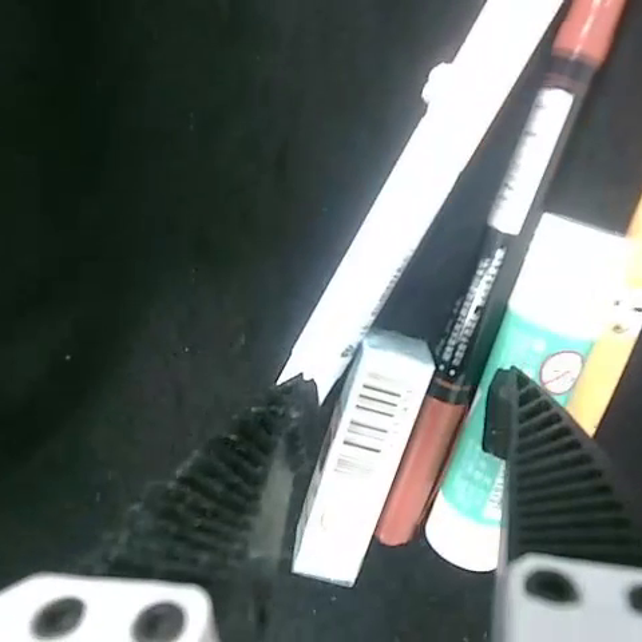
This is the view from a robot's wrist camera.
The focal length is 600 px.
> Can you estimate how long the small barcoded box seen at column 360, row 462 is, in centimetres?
6.3 centimetres.
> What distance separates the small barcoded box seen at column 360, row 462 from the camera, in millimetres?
Roughly 137 millimetres from the viewpoint.
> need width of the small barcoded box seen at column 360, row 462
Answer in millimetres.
Maybe 18 millimetres.
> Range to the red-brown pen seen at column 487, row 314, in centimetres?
13.7 centimetres or so.
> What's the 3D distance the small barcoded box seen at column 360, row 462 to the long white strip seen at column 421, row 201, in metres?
roughly 0.060 metres
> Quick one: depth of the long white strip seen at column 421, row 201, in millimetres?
About 128 millimetres.
